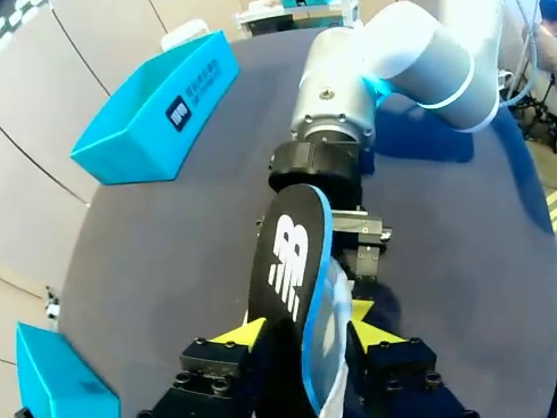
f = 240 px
Q: Estimate the real-world distance between the spot at pixel column 428, row 327 and the spot at pixel column 195, row 264.
[a] 30.3 centimeters
[b] 10.8 centimeters
[c] 18.1 centimeters
A: a
Q: What is the distance between the spot at pixel column 264, row 137 and the black insole located at column 288, row 263, measured point to point?
[a] 31.4 centimeters
[b] 49.4 centimeters
A: a
Q: Report the depth value at the black insole located at column 288, row 263.
[a] 8.5 centimeters
[b] 12.7 centimeters
A: b
Q: The spot at pixel column 139, row 210 — depth?
[a] 78.0 centimeters
[b] 41.3 centimeters
A: b
